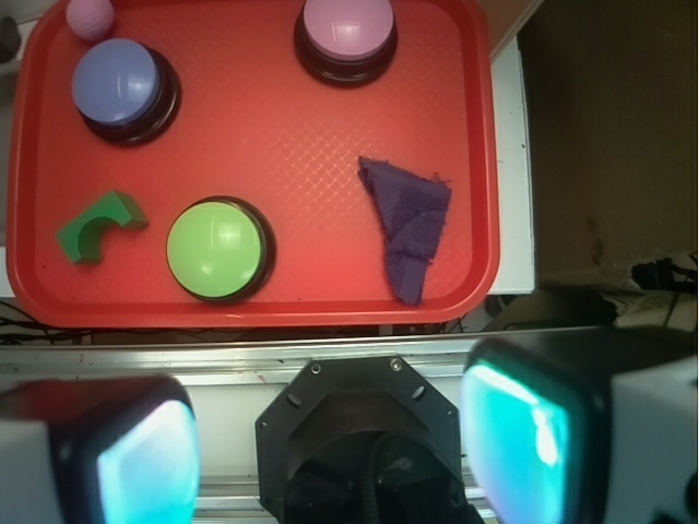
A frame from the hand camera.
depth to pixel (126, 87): 27cm
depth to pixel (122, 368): 30cm
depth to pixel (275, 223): 31cm
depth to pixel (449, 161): 32cm
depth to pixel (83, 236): 28cm
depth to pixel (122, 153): 31cm
